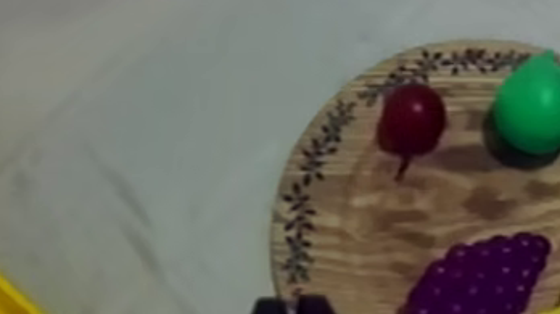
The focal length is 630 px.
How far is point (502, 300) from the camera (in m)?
0.385
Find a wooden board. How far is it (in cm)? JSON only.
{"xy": [366, 226], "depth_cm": 47.8}
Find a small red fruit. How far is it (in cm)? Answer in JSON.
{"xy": [414, 110], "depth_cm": 46.1}
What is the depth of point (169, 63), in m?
0.598
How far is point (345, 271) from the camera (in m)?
0.463
